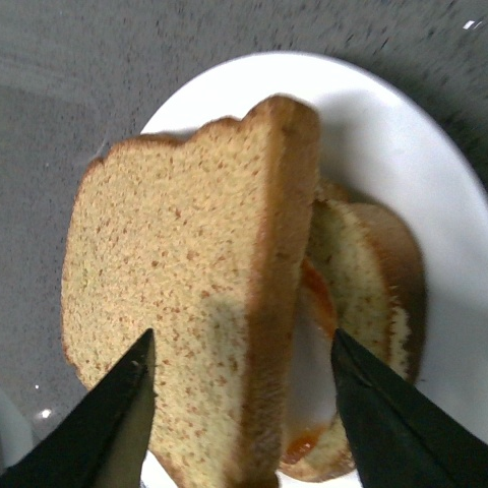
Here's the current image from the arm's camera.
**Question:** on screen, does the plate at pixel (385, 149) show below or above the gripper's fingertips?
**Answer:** above

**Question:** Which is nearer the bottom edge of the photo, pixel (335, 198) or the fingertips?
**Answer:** the fingertips

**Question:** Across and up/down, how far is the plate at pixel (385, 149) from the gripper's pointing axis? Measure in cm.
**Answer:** 4.6cm right and 3.6cm up

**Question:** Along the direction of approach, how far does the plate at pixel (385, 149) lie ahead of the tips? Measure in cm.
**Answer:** 4.1cm

